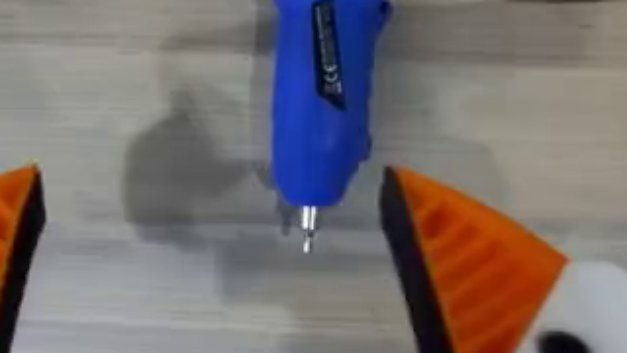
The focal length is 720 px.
How far is the point at (x=251, y=55) from me, looking through this camera? (Unit: inches) Digits only.
Answer: 14.3
How far is the point at (x=214, y=204) from me, looking through this camera? (Unit: inches) Digits only.
Answer: 14.7
How far is the blue screwdriver seen at (x=330, y=30) from me, looking through this camera? (Unit: inches) Digits only.
Answer: 12.8
